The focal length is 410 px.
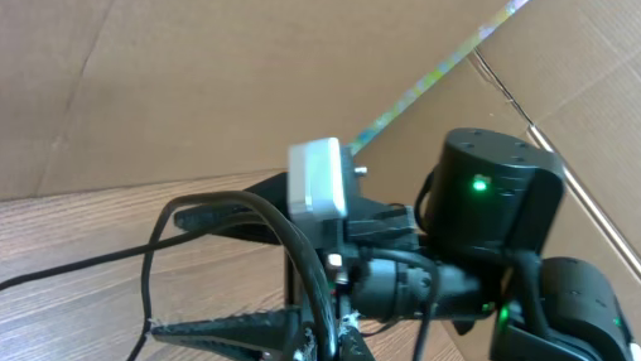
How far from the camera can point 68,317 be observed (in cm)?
51.8

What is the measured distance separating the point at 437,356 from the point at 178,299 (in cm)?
61.3

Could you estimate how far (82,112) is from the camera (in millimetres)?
503

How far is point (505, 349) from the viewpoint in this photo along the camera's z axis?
0.749 ft

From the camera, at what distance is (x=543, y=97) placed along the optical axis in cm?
83.4

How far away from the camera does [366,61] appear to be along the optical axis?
74.8 cm

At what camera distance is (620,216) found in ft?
2.52

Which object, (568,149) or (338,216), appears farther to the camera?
(568,149)

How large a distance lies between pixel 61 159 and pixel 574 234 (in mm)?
916

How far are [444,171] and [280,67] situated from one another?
1.482 feet

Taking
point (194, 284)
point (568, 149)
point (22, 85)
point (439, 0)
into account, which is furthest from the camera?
point (568, 149)

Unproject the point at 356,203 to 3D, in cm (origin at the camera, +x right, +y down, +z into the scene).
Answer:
(1.6, 1.1, 18.6)

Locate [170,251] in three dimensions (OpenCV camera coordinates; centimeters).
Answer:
(-23.9, 11.5, 66.1)

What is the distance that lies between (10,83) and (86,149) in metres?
0.15

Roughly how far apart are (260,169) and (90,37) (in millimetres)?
512

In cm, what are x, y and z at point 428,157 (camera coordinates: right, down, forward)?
(26.6, -5.7, 100.4)

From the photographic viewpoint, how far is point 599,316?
21.9 centimetres

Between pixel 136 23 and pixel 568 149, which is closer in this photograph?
pixel 136 23

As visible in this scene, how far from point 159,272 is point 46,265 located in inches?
5.80

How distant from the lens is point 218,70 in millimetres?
566

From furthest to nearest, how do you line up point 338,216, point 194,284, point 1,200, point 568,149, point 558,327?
point 568,149 → point 194,284 → point 1,200 → point 558,327 → point 338,216

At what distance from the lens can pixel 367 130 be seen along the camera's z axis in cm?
104.9

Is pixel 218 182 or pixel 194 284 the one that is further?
pixel 218 182
